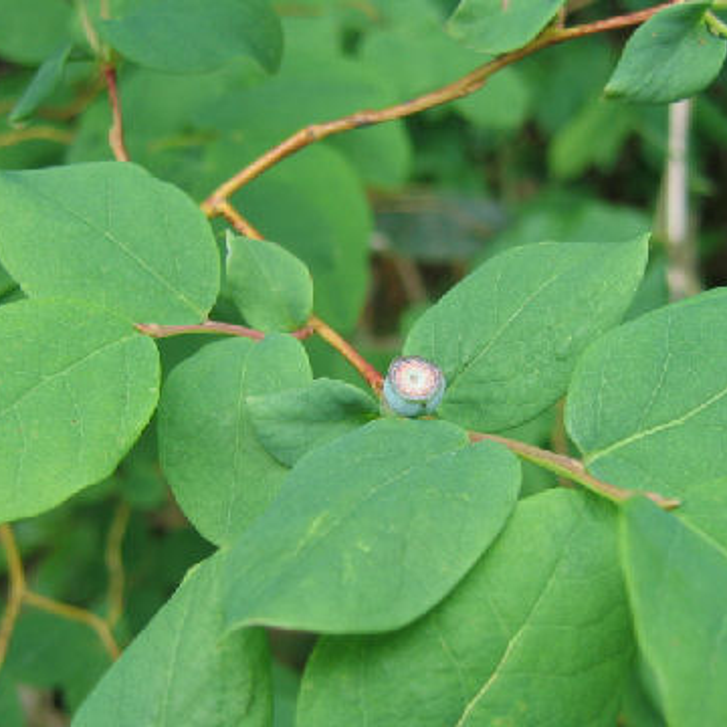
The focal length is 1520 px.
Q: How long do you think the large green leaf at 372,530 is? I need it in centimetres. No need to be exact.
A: 4 cm
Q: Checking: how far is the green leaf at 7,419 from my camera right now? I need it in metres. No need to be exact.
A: 0.19 m
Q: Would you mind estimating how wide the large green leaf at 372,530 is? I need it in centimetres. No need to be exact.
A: 2 cm
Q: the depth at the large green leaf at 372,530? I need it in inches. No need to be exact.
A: 7 in
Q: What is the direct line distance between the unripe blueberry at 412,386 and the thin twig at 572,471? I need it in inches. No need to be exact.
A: 1 in
